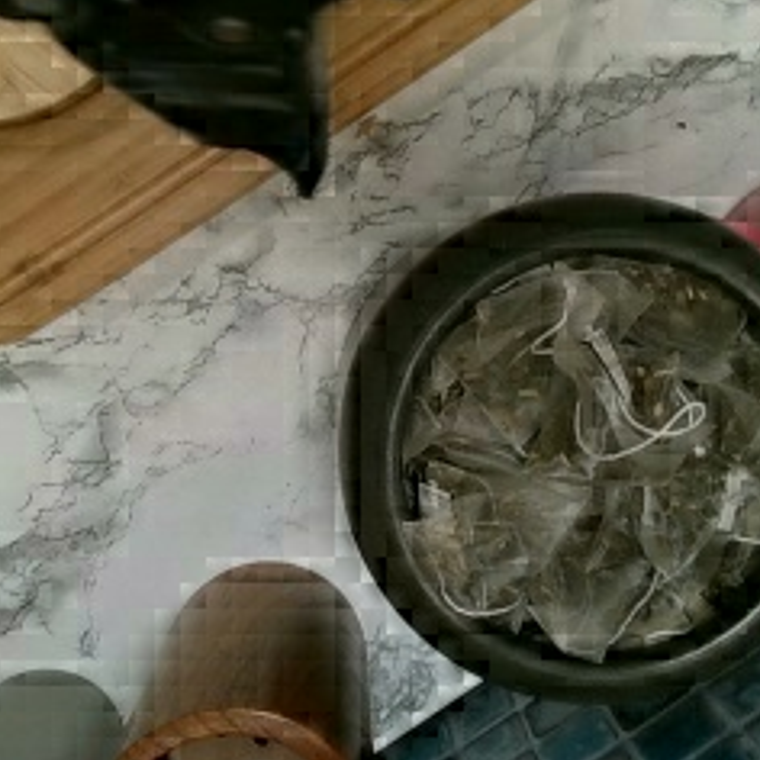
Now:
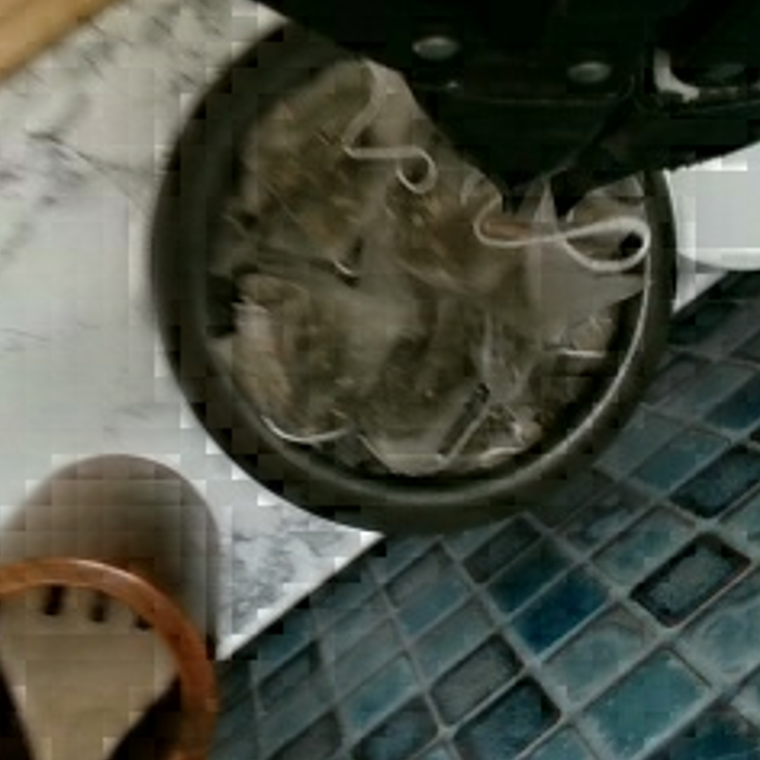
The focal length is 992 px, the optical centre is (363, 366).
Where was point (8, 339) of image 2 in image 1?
[185, 452]
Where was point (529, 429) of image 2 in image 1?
[693, 601]
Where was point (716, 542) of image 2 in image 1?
out of view
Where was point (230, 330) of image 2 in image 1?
[414, 511]
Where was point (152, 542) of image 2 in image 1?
[323, 681]
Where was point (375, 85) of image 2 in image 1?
[567, 292]
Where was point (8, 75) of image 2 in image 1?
[207, 218]
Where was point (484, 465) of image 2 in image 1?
[648, 642]
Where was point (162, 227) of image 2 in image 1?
[357, 405]
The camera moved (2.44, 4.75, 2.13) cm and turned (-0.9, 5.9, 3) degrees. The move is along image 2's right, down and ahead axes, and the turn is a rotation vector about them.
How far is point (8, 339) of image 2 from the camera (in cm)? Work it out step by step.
In image 1: (185, 452)
Lens distortion: small
Corrected for the turn = (185, 452) rotated by (0.9, -5.9, -3) degrees = (82, 450)
Parallax in y = 450 − 339 = 111 px
Pixels from centre = 450 − 366 = 84 px
Depth = (focal length × move down − pixels from centre × move ahead) ÷ parallax = (992 × 4.75 − 84 × 2.13) ÷ 111 = (4712 − 178.92) ÷ 111 = 4533.08 ÷ 111 = 40.8 cm
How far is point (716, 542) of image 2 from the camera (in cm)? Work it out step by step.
In image 1: out of view, so can't triangulate
Estimated depth ≈ 29.6 cm
